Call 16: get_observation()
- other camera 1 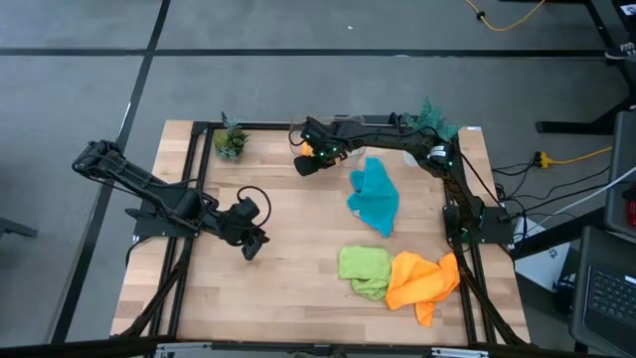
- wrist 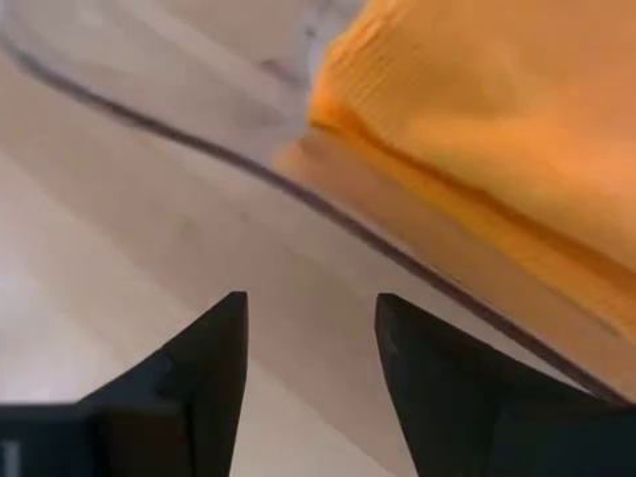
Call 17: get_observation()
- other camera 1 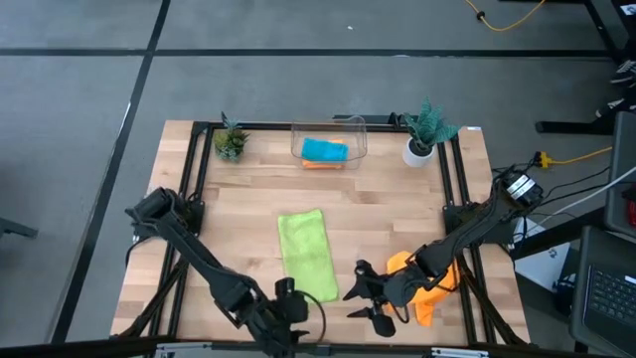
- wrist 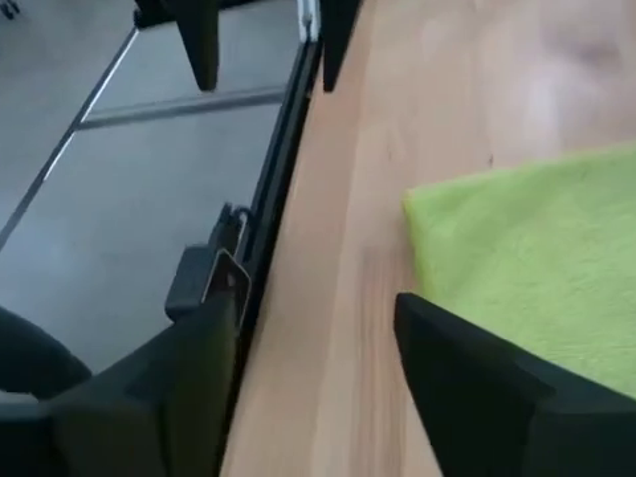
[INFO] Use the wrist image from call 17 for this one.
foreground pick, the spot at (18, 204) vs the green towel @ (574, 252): green towel @ (574, 252)
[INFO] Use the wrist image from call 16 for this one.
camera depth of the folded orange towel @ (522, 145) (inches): 5.2
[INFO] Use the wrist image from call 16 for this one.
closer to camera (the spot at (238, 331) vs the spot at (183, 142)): spot at (238, 331)
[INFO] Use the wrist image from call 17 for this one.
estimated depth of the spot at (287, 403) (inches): 10.1
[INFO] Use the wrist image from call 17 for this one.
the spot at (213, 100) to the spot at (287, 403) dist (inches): 72.6
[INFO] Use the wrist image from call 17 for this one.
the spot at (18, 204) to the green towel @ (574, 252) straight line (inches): 84.0
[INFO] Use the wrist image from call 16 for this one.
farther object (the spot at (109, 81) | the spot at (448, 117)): spot at (109, 81)
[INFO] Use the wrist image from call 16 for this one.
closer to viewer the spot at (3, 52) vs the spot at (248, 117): spot at (248, 117)
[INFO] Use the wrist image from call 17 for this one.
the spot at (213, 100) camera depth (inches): 74.6
